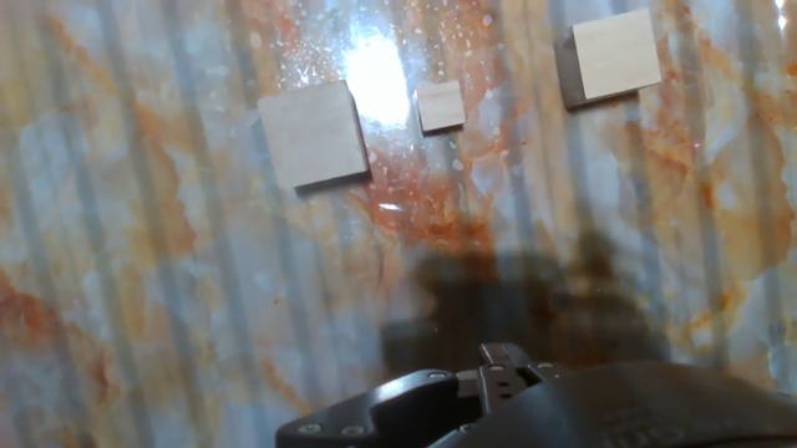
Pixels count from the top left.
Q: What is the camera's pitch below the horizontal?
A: 83 deg.
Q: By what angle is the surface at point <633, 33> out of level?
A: 1 deg.
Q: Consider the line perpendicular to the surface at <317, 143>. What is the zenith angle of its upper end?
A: 1 deg.
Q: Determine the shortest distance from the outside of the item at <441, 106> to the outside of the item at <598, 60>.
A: 0.071 m.
